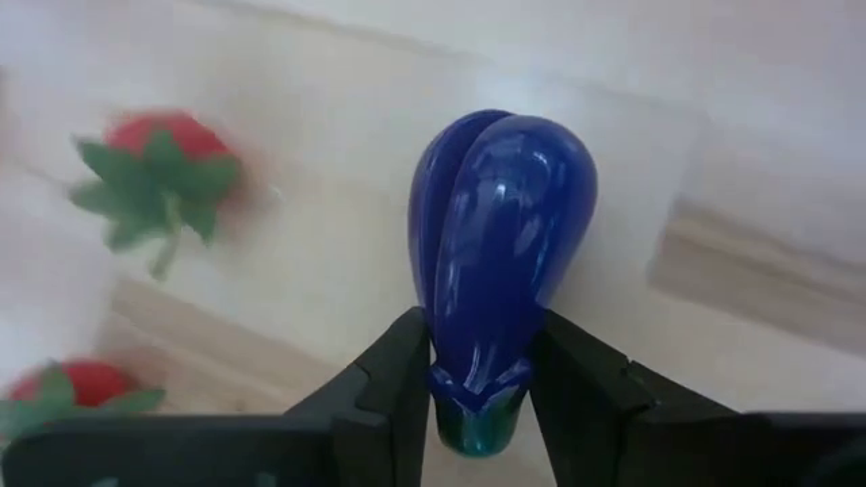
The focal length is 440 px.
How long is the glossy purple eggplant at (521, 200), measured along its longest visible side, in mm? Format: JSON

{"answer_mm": 65}

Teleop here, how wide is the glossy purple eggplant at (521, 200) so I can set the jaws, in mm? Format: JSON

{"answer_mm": 23}

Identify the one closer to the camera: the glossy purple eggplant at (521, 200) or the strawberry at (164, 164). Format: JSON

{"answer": "glossy purple eggplant"}

